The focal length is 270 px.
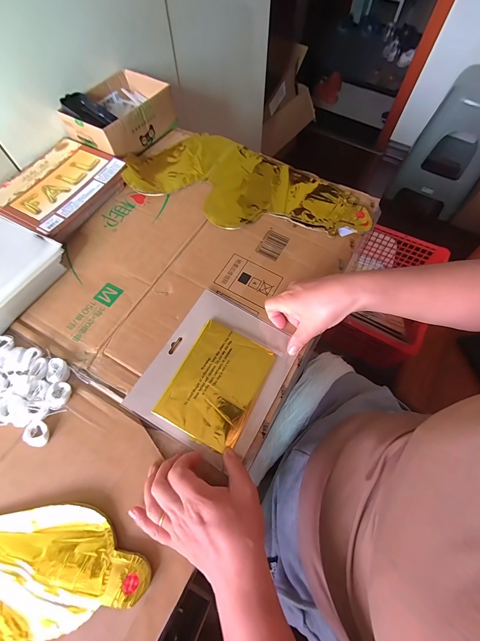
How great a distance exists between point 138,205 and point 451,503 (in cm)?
56.8

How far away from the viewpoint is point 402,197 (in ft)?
5.54

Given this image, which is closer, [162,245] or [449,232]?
[162,245]

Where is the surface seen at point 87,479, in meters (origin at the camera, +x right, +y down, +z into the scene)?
(-0.173, 0.181, 0.303)

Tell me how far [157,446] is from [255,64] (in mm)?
1321

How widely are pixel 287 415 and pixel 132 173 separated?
55.3 centimetres

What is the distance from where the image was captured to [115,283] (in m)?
0.42

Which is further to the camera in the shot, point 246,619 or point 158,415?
point 158,415

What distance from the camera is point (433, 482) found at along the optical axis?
7.67 inches

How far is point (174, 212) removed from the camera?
0.49m

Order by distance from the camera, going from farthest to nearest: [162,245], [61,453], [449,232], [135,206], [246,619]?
1. [449,232]
2. [135,206]
3. [162,245]
4. [61,453]
5. [246,619]

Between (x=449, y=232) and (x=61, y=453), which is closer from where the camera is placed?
(x=61, y=453)

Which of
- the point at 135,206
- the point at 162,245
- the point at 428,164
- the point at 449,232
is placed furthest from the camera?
the point at 428,164

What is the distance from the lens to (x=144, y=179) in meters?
0.52

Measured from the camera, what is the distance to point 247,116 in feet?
3.94

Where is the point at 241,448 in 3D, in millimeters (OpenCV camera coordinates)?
(1, 157, 327)

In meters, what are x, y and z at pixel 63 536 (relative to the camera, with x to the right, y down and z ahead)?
(-0.185, 0.226, 0.279)

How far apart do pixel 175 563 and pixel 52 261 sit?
426mm

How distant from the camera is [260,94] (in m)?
1.14

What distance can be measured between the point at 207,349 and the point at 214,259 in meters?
0.16

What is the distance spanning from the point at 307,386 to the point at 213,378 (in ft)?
0.87

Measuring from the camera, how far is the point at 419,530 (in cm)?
18.3

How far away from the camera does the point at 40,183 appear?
1.625 feet
